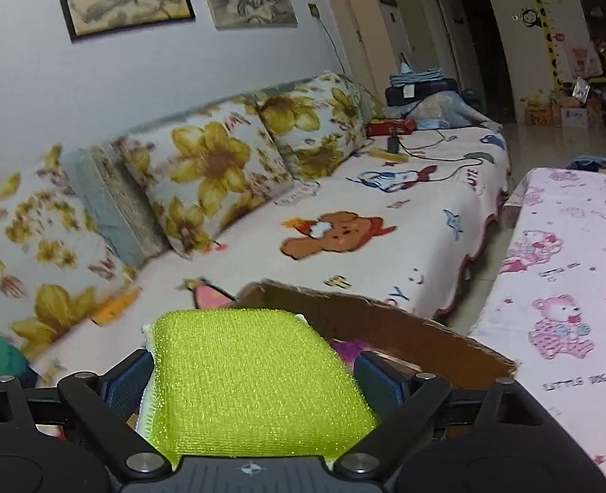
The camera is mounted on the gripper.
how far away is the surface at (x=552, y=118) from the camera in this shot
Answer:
Roughly 255.7 cm.
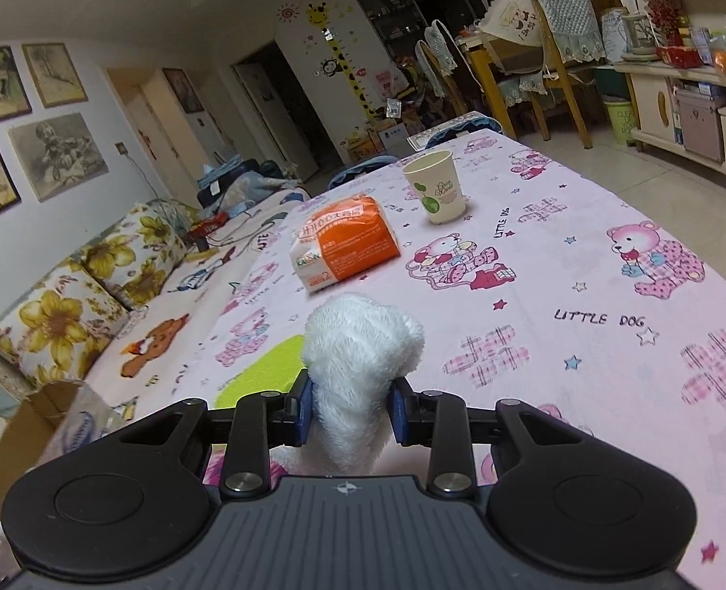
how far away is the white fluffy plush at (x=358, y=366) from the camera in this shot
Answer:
Roughly 10.6 cm.
